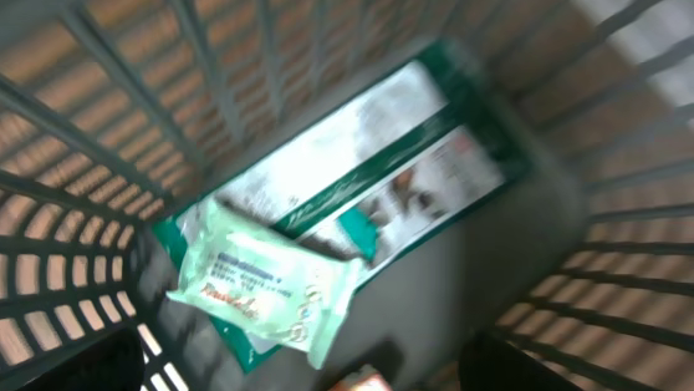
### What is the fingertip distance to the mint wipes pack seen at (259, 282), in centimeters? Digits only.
20.6

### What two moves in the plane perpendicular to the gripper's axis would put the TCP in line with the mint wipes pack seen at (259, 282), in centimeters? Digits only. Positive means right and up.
-2.9, -10.9

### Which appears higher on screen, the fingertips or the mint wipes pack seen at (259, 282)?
the mint wipes pack seen at (259, 282)

